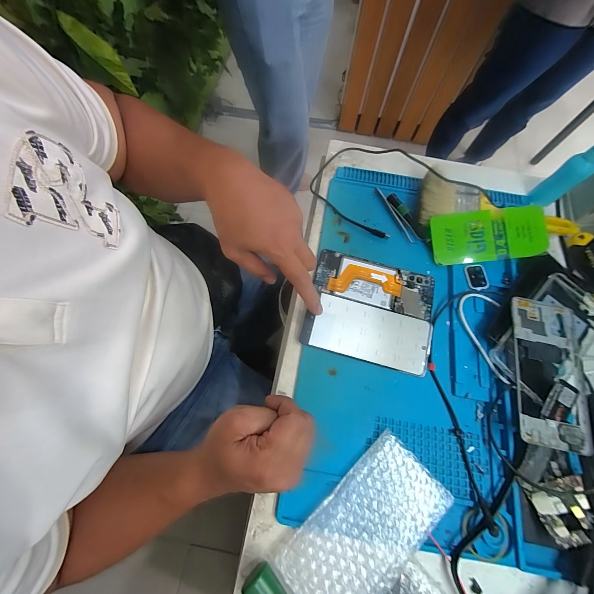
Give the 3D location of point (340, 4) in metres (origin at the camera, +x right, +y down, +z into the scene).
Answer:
(0.313, -2.086, 1.931)

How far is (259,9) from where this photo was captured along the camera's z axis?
57.6 centimetres

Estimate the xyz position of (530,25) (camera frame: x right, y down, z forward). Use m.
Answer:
(0.614, -0.715, 0.712)

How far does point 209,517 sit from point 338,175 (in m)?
1.083

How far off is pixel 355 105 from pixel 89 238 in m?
1.664

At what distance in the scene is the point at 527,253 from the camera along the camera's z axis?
1.230 feet

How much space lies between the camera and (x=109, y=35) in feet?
2.613

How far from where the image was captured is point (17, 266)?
0.572 ft

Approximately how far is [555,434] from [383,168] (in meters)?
0.409

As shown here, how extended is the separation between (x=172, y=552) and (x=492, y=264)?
1162 mm

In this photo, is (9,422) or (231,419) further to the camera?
(231,419)

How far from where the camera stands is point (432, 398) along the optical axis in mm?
322

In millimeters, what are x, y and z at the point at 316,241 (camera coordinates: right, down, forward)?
(28, -81, 395)

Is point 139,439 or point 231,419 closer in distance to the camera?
point 231,419

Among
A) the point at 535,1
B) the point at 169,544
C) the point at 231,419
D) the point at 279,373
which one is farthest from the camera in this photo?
the point at 169,544

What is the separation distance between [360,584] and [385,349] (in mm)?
224

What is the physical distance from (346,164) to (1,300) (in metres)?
0.444

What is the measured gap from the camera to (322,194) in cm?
42.5

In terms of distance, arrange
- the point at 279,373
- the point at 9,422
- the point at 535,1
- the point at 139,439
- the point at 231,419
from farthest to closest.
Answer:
the point at 535,1 → the point at 139,439 → the point at 279,373 → the point at 231,419 → the point at 9,422

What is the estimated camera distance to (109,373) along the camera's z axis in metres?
0.238

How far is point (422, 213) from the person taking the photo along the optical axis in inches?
15.19

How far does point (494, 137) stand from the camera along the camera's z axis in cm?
115.1

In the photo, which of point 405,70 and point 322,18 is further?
point 405,70
